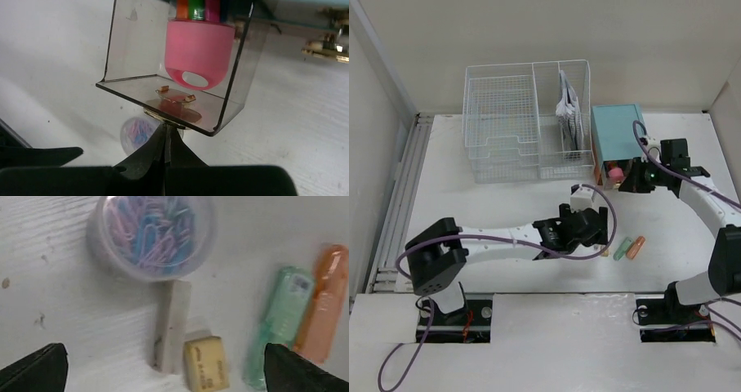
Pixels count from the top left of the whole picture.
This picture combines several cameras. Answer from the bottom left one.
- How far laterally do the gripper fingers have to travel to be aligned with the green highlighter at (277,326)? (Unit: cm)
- Right 7.2 centimetres
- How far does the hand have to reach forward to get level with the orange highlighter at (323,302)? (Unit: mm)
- 91 millimetres
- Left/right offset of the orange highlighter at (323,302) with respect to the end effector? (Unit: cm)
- Right 10.5 centimetres
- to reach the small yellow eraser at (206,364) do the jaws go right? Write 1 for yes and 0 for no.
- 1
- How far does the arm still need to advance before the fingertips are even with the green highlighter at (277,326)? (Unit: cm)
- 7.1 centimetres
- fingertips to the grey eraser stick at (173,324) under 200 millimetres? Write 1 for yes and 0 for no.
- 1
